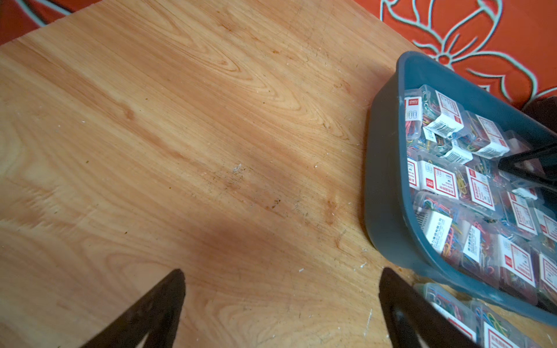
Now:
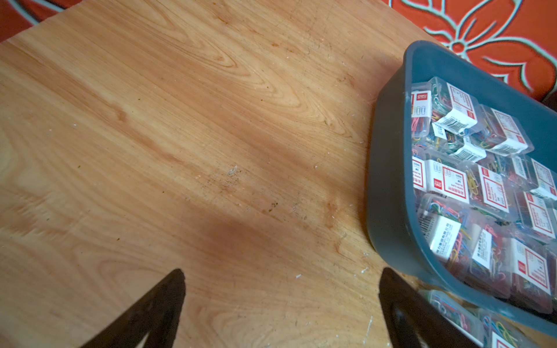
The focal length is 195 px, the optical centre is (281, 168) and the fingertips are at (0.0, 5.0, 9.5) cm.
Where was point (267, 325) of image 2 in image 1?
[272, 318]
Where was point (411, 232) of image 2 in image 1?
[409, 225]
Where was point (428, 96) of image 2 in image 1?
[419, 101]
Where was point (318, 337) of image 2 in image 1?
[321, 329]
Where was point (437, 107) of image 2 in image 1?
[427, 112]
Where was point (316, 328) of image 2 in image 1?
[319, 320]
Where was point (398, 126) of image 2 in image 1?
[393, 128]
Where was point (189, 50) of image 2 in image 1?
[194, 54]
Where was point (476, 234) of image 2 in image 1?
[466, 230]
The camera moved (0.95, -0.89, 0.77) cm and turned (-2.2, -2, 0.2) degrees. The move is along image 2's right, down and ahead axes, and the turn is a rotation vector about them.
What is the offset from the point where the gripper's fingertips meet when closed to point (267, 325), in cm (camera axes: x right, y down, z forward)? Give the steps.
Match in image 1: (272, 318)
Lens distortion: small
Without the rotation = (272, 318) rotated by (2.2, 2, -0.2) degrees = (279, 306)
Disparity in y = 306 - 325 = -19 px
Pixels from centre = 306 - 168 = 138 px
Depth = (focal length * move down - pixels from centre * move ahead) / disparity = (195 * (-0.89) - 138 * 0.77) / (-19) = (-173.55 - 106.26) / (-19) = -279.81 / (-19) = 14.7 cm
Right of the camera ≈ -1.0 cm
Down from the camera ≈ 11.1 cm
Offset = (right, down, depth) - fingertips = (-1.0, 11.1, 14.7) - (0.0, 5.0, 9.5) = (-1.0, 6.1, 5.2) cm
Would the fingertips close on that exact spot? no
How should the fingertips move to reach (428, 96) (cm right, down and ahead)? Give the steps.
Match in image 1: (419, 101)
Lens distortion: small
Without the rotation = (419, 101) rotated by (2.2, 2, -0.2) degrees = (431, 90)
Disparity in y = 90 - 96 = -6 px, too small to triangulate
Estimated depth ≈ 22.2 cm
Right of the camera ≈ 16.8 cm
Down from the camera ≈ -7.7 cm
Offset = (right, down, depth) - fingertips = (16.8, -7.7, 22.2) - (0.0, 5.0, 9.5) = (16.8, -12.7, 12.7) cm
Would the fingertips close on that exact spot? no
